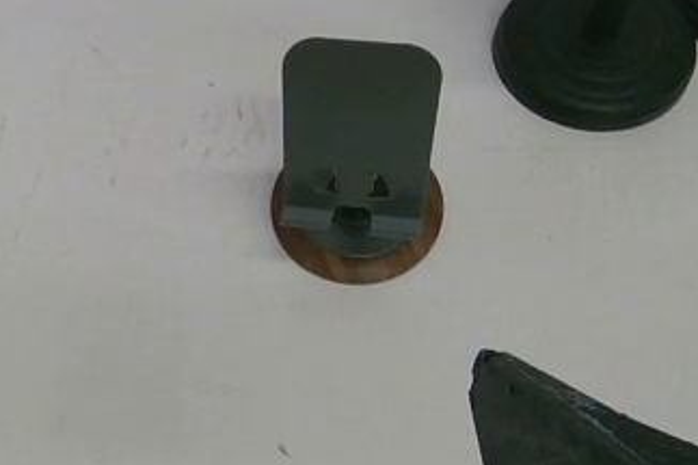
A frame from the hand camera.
Q1. From the phone stand near [595, 48], is the gripper toward the right or left edge of the image?
A1. left

Q2. Moving the gripper left: does that take it toward the round brown stand near [325, 264]? Reply YES or NO.
A2. NO

Q3. The phone stand near [595, 48] is the goal: which vertical direction on screen gets the round brown stand near [325, 264] there?
A3. up

Q4. Picture the gripper moving 20cm forward the way it points: would its fingertips end up short of the phone stand near [595, 48]? Reply YES or NO.
A4. YES

